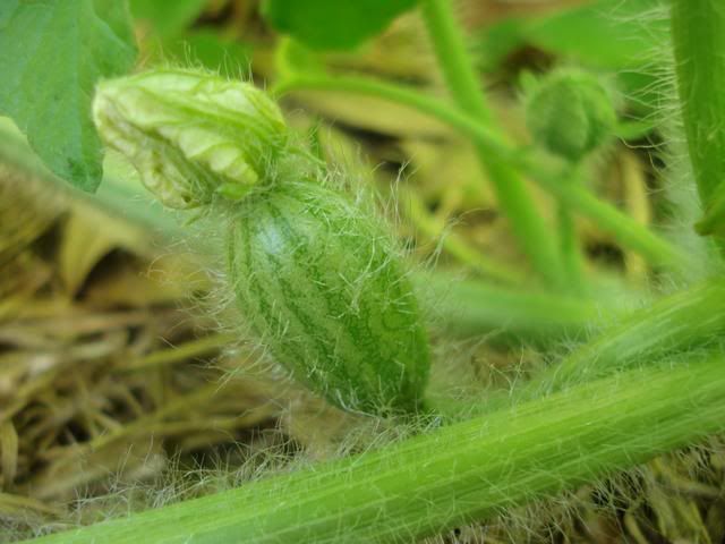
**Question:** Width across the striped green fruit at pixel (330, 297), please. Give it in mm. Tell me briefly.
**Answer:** Maybe 14 mm.

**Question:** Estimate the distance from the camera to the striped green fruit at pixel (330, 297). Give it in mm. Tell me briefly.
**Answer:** Depth: 130 mm.

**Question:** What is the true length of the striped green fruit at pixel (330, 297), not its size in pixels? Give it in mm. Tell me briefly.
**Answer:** 24 mm or so.

